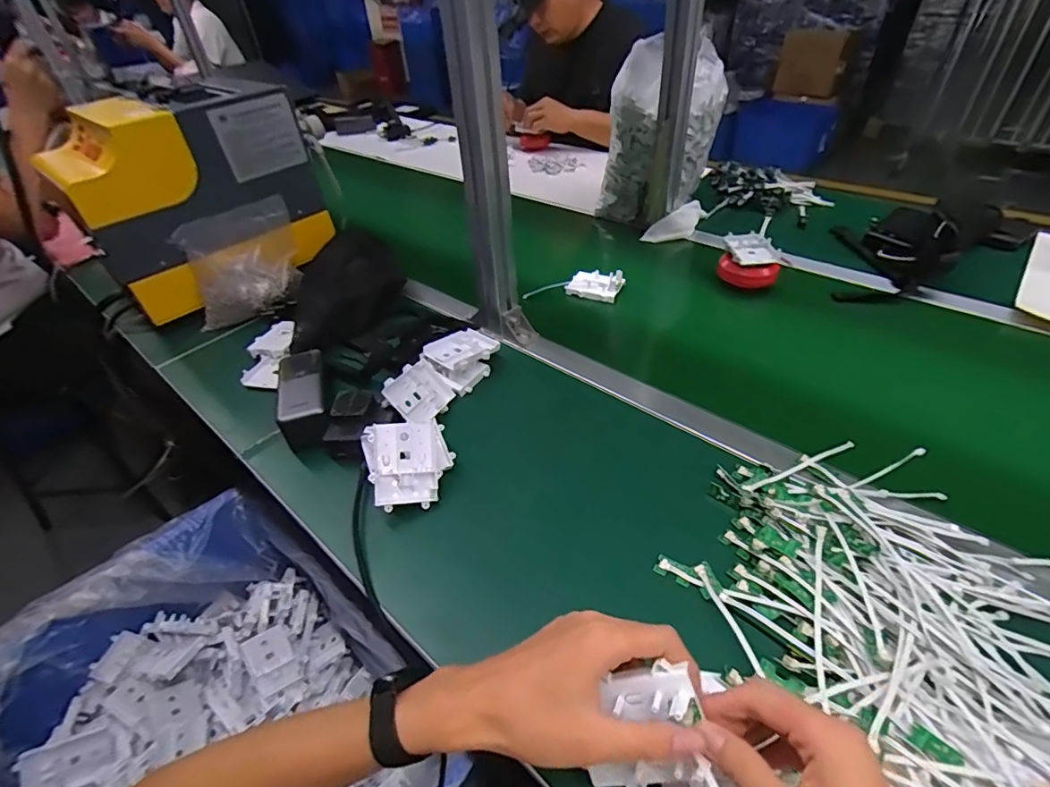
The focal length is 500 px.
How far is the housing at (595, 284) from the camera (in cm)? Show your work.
Endpoints: (564, 285), (624, 285)
Physical span ≈ 9.7 cm
Span in pixels = 624 − 564 = 60 px
Depth = focal length × physical span / span in pixels = 500 × 9.7 / 60 = 80.8 cm
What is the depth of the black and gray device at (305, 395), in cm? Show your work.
Endpoints: (295, 353), (305, 451)
Physical span ≈ 11.9 cm
Span in pixels = √((305 − 295)² + (451 − 353)²) = 99 px
Depth = focal length × physical span / span in pixels = 500 × 11.9 / 99 = 60.1 cm
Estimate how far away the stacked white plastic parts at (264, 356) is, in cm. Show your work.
Endpoints: (279, 321), (263, 389)
Physical span ≈ 10.0 cm
Span in pixels = √((279 − 263)² + (389 − 321)²) = 70 px
Depth = focal length × physical span / span in pixels = 500 × 10.0 / 70 = 71.4 cm
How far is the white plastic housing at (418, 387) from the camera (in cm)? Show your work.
Endpoints: (394, 409), (442, 375)
Physical span ≈ 6.8 cm
Span in pixels = √((442 − 394)² + (409 − 375)²) = 59 px
Depth = focal length × physical span / span in pixels = 500 × 6.8 / 59 = 57.6 cm
